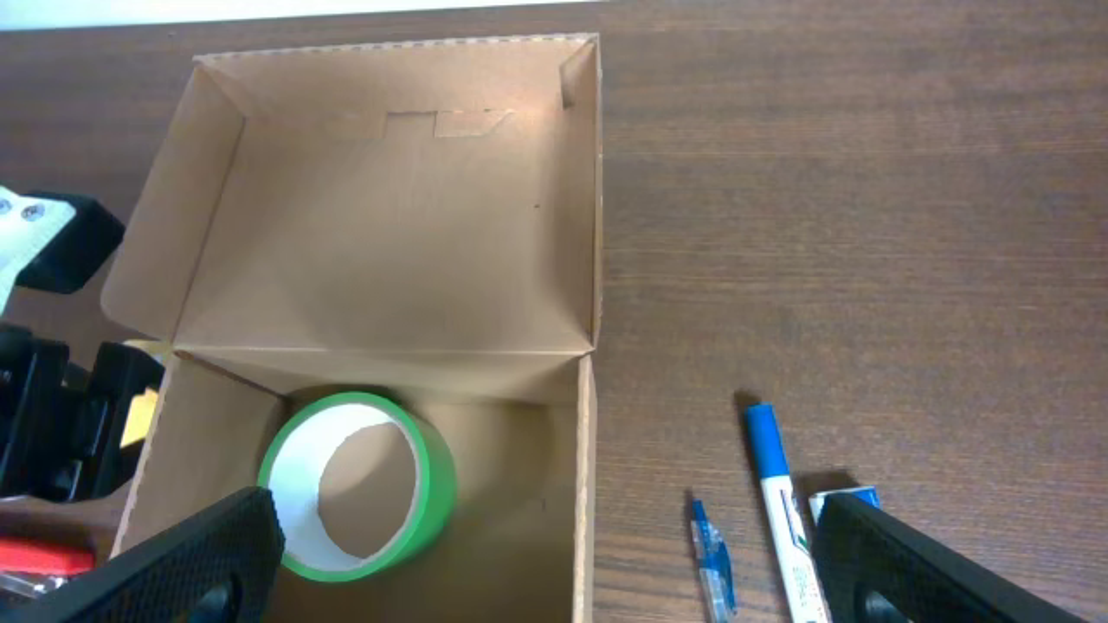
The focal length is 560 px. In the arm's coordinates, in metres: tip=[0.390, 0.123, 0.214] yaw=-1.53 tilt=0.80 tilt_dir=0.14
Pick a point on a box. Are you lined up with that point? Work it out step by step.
Box: at (359, 251)
Going straight down, the gripper lands at: (591, 525)
Error right in the image ≈ -0.102 m
Error up in the image ≈ 0.117 m
Image right, in the arm's axes = (cos(yaw), sin(yaw)) = (cos(-1.53), sin(-1.53)) = (0.041, -0.999)
Image up, in the arm's axes = (-sin(yaw), cos(yaw)) = (0.999, 0.041)
Move = error right × image right + error up × image up = -0.102 × (0.041, -0.999) + 0.117 × (0.999, 0.041) = (0.113, 0.107) m
New position = tip + move = (0.390, 0.123) + (0.113, 0.107) = (0.503, 0.230) m
Length of the move = √(0.113² + 0.107²) = 0.156 m
Lined up (within 0.02 m)? 0.156 ≥ 0.02, so no
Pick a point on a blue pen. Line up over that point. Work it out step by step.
Blue pen: at (714, 559)
Going straight down, the gripper lands at: (591, 525)
Error right in the image ≈ 0.062 m
Error up in the image ≈ -0.017 m
Image right, in the arm's axes = (cos(yaw), sin(yaw)) = (cos(-1.53), sin(-1.53)) = (0.041, -0.999)
Image up, in the arm's axes = (-sin(yaw), cos(yaw)) = (0.999, 0.041)
Move = error right × image right + error up × image up = 0.062 × (0.041, -0.999) + (-0.017) × (0.999, 0.041) = (-0.014, -0.063) m
New position = tip + move = (0.390, 0.123) + (-0.014, -0.063) = (0.376, 0.060) m
Length of the move = √((-0.014)² + (-0.063)²) = 0.065 m
Lined up before moving (within 0.02 m)? 0.065 ≥ 0.02, so no
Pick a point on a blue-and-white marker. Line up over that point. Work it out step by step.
Blue-and-white marker: at (790, 542)
Going straight down, the gripper lands at: (591, 525)
Error right in the image ≈ 0.099 m
Error up in the image ≈ -0.008 m
Image right, in the arm's axes = (cos(yaw), sin(yaw)) = (cos(-1.53), sin(-1.53)) = (0.041, -0.999)
Image up, in the arm's axes = (-sin(yaw), cos(yaw)) = (0.999, 0.041)
Move = error right × image right + error up × image up = 0.099 × (0.041, -0.999) + (-0.008) × (0.999, 0.041) = (-0.004, -0.099) m
New position = tip + move = (0.390, 0.123) + (-0.004, -0.099) = (0.386, 0.024) m
Length of the move = √((-0.004)² + (-0.099)²) = 0.099 m
Lined up before moving (within 0.02 m)? 0.099 ≥ 0.02, so no
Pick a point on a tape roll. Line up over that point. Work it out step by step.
Tape roll: at (348, 412)
Going straight down, the gripper lands at: (591, 525)
Error right in the image ≈ -0.128 m
Error up in the image ≈ 0.055 m
Image right, in the arm's axes = (cos(yaw), sin(yaw)) = (cos(-1.53), sin(-1.53)) = (0.041, -0.999)
Image up, in the arm's axes = (-sin(yaw), cos(yaw)) = (0.999, 0.041)
Move = error right × image right + error up × image up = -0.128 × (0.041, -0.999) + 0.055 × (0.999, 0.041) = (0.050, 0.130) m
New position = tip + move = (0.390, 0.123) + (0.050, 0.130) = (0.440, 0.253) m
Length of the move = √(0.050² + 0.130²) = 0.139 m
Lined up before moving (within 0.02 m)? 0.139 ≥ 0.02, so no
